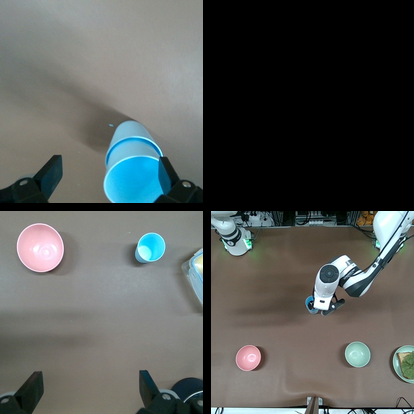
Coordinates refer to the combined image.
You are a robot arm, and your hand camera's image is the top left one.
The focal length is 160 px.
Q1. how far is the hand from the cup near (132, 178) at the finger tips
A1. 2.1 inches

